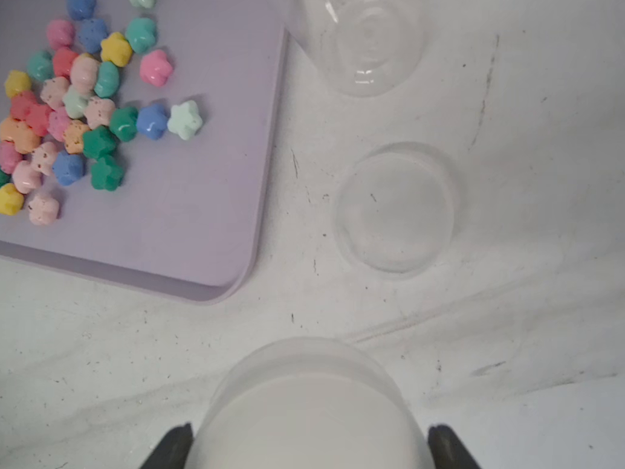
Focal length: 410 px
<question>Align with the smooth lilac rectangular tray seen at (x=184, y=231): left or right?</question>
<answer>left</answer>
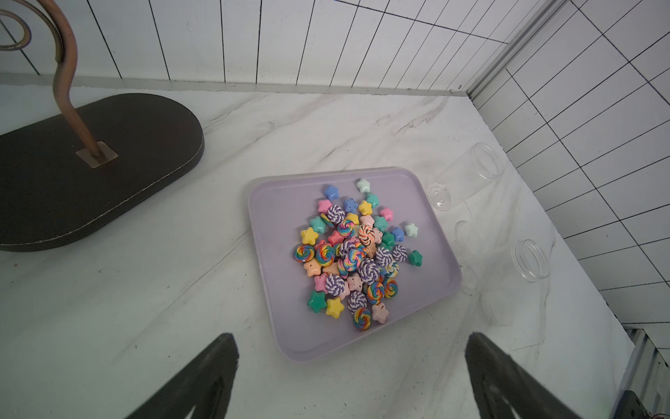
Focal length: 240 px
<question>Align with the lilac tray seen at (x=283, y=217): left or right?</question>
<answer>left</answer>
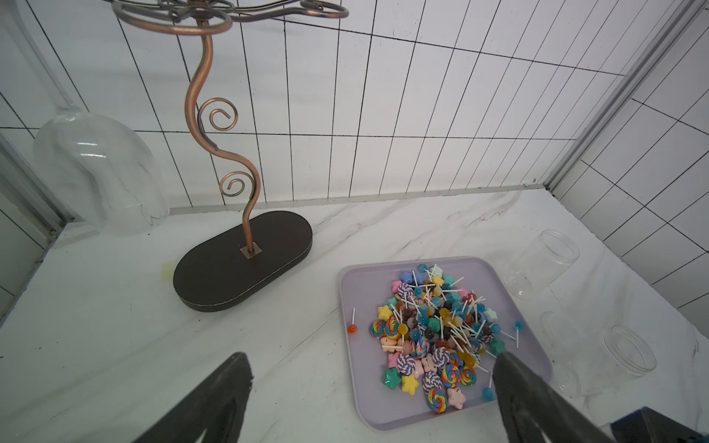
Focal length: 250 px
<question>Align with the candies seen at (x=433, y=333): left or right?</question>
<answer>right</answer>
